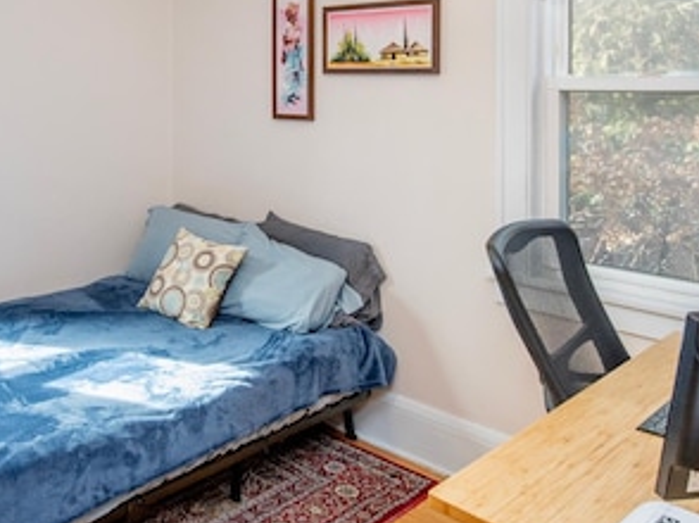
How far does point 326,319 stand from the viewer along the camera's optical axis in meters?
3.10

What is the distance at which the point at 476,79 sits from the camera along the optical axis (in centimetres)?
287

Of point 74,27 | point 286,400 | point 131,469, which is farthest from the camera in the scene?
point 74,27

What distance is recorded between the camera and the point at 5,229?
341cm

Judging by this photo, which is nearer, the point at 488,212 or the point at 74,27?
the point at 488,212

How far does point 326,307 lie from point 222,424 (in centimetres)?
70

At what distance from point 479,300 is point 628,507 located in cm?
159

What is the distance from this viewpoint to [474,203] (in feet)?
9.66

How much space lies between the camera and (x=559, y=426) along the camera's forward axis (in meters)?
1.72

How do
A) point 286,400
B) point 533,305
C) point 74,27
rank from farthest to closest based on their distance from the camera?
point 74,27, point 286,400, point 533,305

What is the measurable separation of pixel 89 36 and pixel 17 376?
1782mm

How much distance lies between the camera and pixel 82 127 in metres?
3.62

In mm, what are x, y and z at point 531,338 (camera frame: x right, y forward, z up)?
(401, 1908, -167)

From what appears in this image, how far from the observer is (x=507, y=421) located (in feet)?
9.91

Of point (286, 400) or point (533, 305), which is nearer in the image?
point (533, 305)

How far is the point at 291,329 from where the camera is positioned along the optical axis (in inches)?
121

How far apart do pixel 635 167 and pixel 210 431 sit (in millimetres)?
1603

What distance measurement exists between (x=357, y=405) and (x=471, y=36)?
1.49 metres

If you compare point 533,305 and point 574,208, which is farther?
point 574,208

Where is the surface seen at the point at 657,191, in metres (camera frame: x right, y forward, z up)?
(0.96, 2.67, 0.23)

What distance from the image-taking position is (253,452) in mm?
2781

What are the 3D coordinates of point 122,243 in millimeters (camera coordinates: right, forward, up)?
(-1145, 3906, 90)

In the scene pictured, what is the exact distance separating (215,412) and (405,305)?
98 centimetres
